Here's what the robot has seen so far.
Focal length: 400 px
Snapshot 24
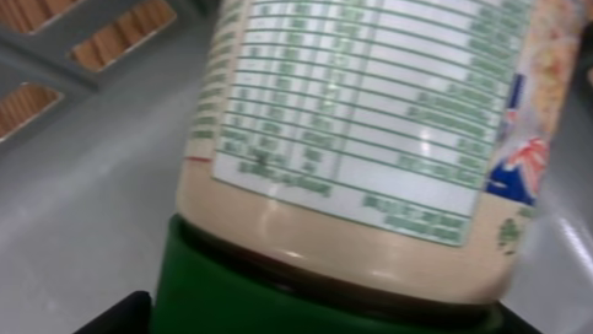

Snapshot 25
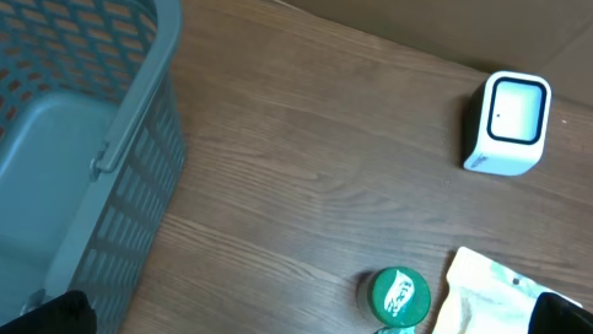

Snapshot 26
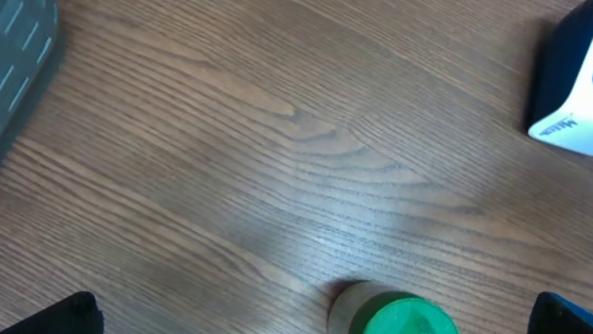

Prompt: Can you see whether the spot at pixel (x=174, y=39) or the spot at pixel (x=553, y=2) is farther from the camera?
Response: It's the spot at pixel (x=553, y=2).

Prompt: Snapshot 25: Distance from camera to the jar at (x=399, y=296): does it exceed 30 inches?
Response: No

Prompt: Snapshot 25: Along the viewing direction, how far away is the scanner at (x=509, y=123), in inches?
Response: Its depth is about 20.7 inches.

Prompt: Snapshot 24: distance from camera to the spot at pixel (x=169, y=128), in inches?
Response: It's about 4.8 inches away.

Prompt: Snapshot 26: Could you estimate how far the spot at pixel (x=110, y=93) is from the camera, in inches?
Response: Depth: 12.5 inches.

